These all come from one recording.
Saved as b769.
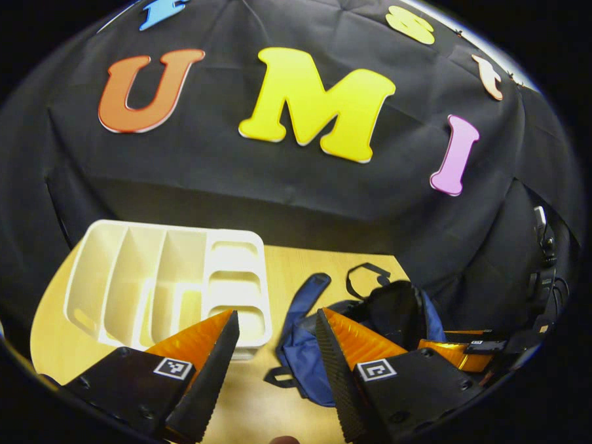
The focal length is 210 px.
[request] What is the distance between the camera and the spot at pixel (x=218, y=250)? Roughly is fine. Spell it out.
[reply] three hundred sixteen millimetres
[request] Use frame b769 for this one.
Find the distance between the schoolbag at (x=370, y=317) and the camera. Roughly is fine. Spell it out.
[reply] three hundred sixty-two millimetres
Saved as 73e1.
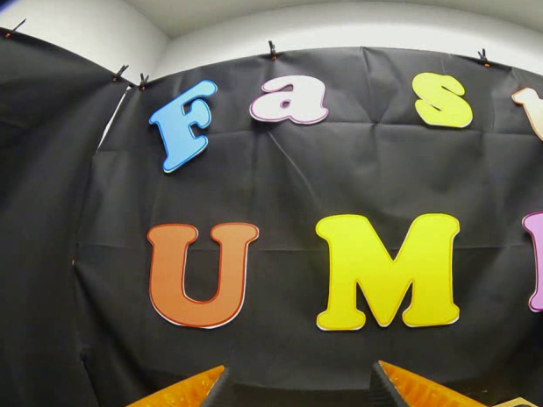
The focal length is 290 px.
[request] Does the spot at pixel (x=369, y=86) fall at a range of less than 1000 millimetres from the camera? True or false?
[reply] true
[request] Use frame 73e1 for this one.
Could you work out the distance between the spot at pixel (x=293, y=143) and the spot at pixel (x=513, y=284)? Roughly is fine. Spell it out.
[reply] six hundred fifty-five millimetres
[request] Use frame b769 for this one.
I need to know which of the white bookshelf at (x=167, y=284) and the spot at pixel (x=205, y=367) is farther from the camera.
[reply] the white bookshelf at (x=167, y=284)
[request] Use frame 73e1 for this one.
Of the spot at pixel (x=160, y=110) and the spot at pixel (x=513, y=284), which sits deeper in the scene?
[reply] the spot at pixel (x=160, y=110)
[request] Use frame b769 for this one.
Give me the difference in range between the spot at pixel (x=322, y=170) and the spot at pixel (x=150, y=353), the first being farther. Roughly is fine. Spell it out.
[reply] four hundred twenty-eight millimetres
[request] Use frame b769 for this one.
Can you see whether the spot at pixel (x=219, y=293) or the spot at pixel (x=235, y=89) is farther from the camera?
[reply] the spot at pixel (x=235, y=89)
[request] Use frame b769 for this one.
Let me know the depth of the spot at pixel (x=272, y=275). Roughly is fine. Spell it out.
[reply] five hundred twenty-one millimetres
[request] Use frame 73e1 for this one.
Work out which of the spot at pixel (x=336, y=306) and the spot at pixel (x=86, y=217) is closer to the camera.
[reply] the spot at pixel (x=336, y=306)
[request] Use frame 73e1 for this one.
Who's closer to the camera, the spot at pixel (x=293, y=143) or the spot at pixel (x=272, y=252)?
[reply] the spot at pixel (x=272, y=252)
